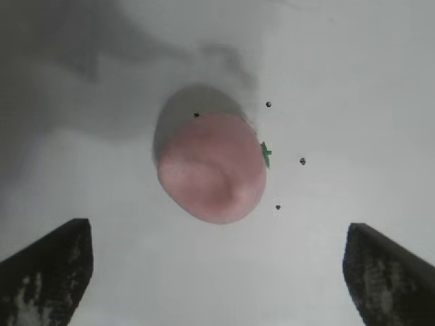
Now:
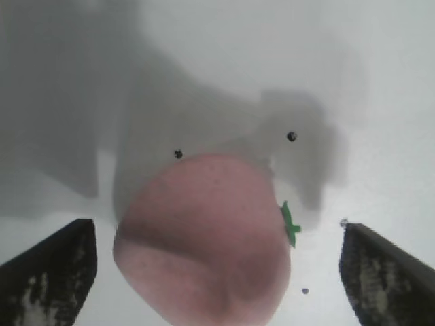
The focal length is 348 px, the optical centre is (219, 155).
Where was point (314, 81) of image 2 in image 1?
[282, 69]
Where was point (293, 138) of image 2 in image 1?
[269, 105]
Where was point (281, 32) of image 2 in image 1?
[261, 39]
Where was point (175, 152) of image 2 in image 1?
[194, 114]
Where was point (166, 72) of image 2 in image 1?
[190, 63]
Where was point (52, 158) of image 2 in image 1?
[117, 117]
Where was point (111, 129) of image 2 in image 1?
[154, 99]
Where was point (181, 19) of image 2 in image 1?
[200, 31]
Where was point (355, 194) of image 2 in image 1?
[309, 142]
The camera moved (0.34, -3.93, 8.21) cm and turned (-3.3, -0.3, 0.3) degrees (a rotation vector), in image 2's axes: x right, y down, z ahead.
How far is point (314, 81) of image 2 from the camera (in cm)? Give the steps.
Match in image 1: (282, 69)
Lens distortion: small
Corrected for the turn = (282, 69) rotated by (3.3, 0.3, -0.3) degrees = (284, 47)
Disparity in y = 47 - 81 = -34 px
Pixels from centre = 47 - 155 = -108 px
Depth = (focal length × move down - pixels from centre × move ahead) / disparity = (348 × (-3.93) - (-108) × 8.21) / (-34) = (-1367.64 - (-886.68)) / (-34) = -480.96 / (-34) = 14.1 cm
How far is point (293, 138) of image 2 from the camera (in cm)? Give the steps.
Match in image 1: (269, 105)
Lens distortion: small
Corrected for the turn = (269, 105) rotated by (3.3, 0.3, -0.3) degrees = (271, 84)
Disparity in y = 84 - 138 = -54 px
Pixels from centre = 84 - 155 = -71 px
Depth = (focal length × move down - pixels from centre × move ahead) / disparity = (348 × (-3.93) - (-71) × 8.21) / (-54) = (-1367.64 - (-582.91)) / (-54) = -784.73 / (-54) = 14.5 cm
